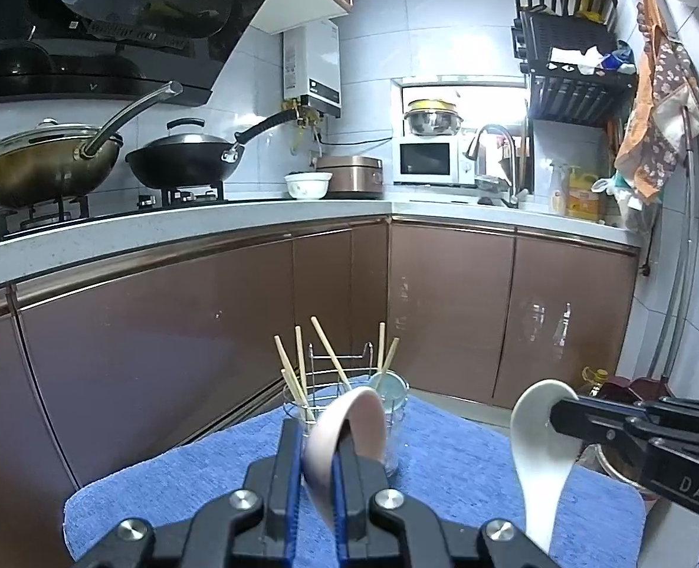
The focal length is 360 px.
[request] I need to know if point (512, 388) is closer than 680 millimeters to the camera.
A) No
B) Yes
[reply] A
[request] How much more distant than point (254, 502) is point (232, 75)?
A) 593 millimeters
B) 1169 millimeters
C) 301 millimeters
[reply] B
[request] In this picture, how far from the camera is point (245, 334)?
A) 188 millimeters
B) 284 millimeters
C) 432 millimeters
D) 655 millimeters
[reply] D
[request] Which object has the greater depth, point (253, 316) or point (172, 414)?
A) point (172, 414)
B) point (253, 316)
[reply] B
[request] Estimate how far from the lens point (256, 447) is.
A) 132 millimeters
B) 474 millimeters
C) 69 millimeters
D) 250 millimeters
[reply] B
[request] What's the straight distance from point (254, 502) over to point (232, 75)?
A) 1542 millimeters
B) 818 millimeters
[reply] A
